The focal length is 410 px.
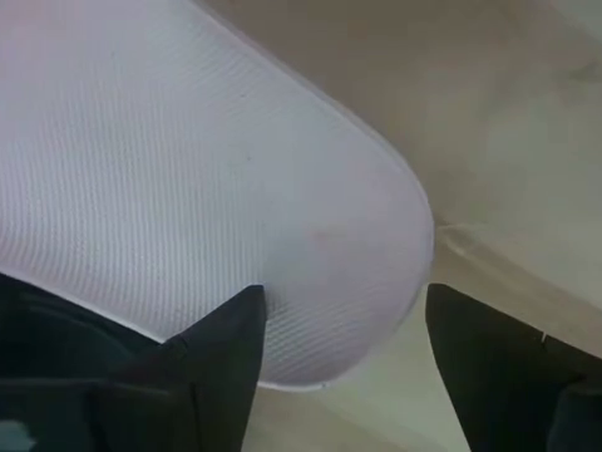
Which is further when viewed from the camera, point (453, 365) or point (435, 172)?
point (435, 172)

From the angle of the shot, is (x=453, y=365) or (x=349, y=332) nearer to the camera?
(x=453, y=365)

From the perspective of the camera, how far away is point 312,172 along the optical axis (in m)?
0.110

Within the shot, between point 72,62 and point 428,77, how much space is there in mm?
98

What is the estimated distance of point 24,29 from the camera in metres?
0.110

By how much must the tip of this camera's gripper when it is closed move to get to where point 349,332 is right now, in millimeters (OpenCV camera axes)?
(1, 10, 3)

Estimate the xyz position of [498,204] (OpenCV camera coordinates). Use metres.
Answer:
(0.059, -0.007, 0.121)

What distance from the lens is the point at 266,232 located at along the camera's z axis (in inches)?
4.44

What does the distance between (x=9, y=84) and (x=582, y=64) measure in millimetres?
159

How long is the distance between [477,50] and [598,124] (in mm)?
42

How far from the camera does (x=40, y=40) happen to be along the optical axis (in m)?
0.111

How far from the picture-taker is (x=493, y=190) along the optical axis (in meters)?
0.120

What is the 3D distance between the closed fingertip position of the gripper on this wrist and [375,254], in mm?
14

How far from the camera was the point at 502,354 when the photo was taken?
0.071m

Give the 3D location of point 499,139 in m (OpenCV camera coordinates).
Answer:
(0.058, -0.025, 0.118)

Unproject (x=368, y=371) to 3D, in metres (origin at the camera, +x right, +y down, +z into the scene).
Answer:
(0.022, 0.047, 0.131)

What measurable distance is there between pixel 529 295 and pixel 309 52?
3.91 inches

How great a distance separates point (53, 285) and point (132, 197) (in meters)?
0.033

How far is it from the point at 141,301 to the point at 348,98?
0.269ft

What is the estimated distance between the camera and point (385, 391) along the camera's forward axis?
0.132 metres

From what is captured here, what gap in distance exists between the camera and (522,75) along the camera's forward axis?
114mm

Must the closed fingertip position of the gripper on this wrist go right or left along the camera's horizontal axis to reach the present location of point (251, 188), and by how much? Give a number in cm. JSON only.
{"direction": "left", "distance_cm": 2.6}

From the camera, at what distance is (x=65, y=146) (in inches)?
4.48

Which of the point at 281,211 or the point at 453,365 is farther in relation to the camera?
the point at 281,211

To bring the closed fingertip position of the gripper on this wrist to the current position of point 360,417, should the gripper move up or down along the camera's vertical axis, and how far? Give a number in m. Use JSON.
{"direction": "down", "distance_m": 0.044}
